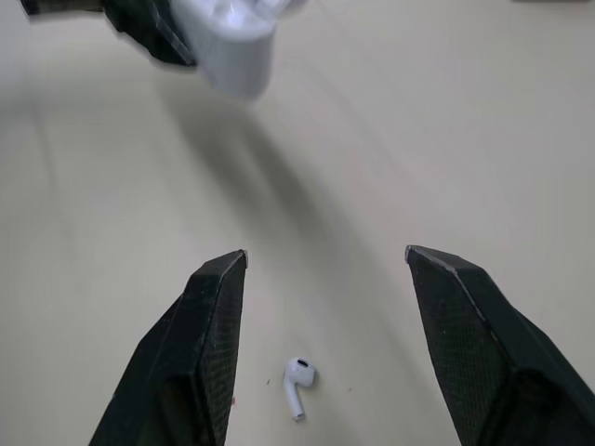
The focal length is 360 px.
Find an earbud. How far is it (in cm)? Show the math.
Location: (297, 376)
Endpoints: (290, 407), (304, 359)
Span in the image = √((304 − 290)² + (407 − 359)²) = 50 px
Actual span ≈ 2.4 cm
Distance = focal length × actual span ÷ span in the image = 360 × 2.4 ÷ 50 = 17.3 cm
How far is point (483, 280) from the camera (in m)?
0.074
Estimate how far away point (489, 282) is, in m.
0.074
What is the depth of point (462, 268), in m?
0.078
